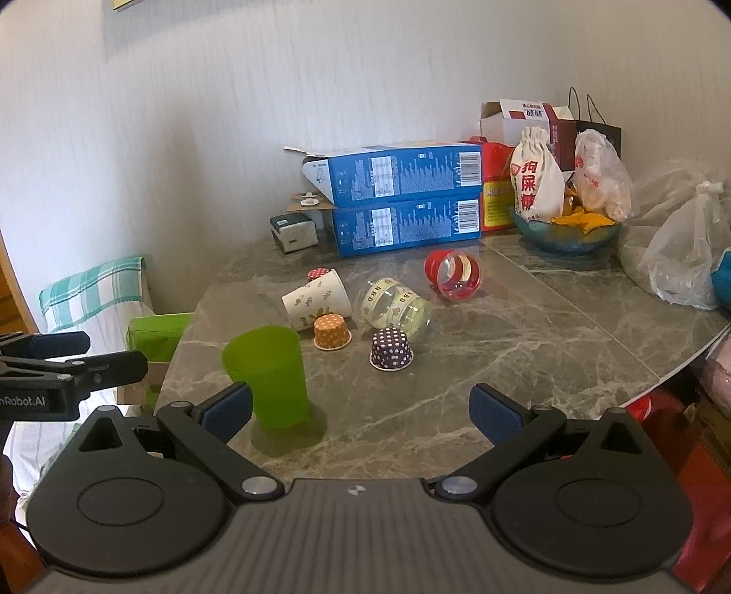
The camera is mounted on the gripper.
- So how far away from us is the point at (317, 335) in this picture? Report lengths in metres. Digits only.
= 0.417
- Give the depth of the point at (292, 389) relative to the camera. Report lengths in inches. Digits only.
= 11.5
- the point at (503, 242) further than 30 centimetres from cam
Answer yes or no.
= Yes
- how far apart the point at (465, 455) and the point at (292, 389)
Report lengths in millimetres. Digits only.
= 161
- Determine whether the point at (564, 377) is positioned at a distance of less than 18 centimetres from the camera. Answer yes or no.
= No
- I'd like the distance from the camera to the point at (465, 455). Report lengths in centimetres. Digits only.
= 25.6
